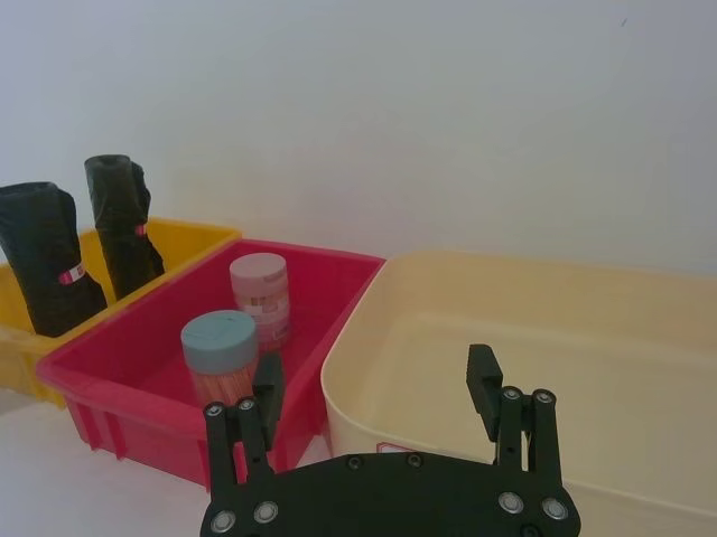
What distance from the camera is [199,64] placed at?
20.33 inches

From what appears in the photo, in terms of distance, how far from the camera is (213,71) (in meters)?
0.514

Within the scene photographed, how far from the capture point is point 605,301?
0.404 meters

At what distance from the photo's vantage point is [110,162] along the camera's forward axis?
0.417 meters

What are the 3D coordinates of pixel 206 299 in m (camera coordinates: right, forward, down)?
(-0.152, 0.435, 0.031)

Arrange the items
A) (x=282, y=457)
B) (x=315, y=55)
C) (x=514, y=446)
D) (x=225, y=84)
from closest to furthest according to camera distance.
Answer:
(x=514, y=446) < (x=282, y=457) < (x=315, y=55) < (x=225, y=84)

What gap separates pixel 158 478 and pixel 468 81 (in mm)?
422

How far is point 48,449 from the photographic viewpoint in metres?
0.315

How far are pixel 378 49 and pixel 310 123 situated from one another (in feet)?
0.359

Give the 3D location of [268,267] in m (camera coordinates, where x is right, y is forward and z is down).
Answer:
(-0.081, 0.386, 0.000)

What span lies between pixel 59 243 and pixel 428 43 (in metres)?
0.367

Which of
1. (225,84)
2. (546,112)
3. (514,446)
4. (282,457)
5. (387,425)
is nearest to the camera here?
(514,446)

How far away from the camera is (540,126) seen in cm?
41.7

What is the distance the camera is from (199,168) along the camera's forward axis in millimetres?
571

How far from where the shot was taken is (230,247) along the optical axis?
46.2 centimetres

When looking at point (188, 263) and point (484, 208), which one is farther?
point (484, 208)

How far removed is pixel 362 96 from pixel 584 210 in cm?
25.5

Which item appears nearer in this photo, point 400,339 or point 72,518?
point 72,518

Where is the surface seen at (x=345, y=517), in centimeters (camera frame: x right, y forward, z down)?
(-0.3, 10.0, 5.7)

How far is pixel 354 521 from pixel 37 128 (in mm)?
761

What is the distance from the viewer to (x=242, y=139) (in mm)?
533

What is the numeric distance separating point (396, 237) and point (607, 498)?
14.64 inches

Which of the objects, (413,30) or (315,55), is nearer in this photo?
(413,30)
